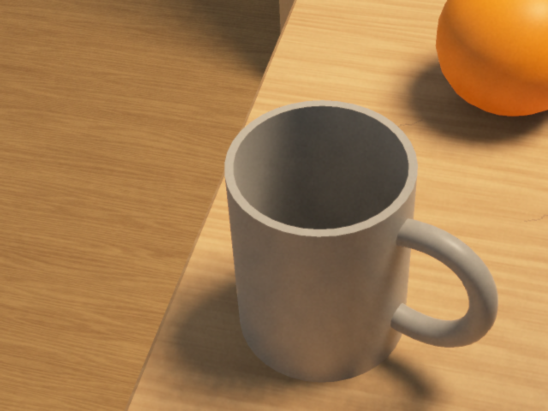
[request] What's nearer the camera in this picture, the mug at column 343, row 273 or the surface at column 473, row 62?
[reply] The mug at column 343, row 273
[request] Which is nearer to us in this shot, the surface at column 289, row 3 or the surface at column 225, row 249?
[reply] The surface at column 225, row 249
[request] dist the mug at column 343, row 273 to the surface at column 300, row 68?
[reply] Around 7.7 inches
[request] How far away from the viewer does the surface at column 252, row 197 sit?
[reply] Around 15.5 inches
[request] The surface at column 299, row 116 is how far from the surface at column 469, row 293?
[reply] Around 3.5 inches
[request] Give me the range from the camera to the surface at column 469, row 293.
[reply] Around 13.9 inches
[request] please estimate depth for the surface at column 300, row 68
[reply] Around 20.7 inches
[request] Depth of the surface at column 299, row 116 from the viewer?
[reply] Around 15.1 inches
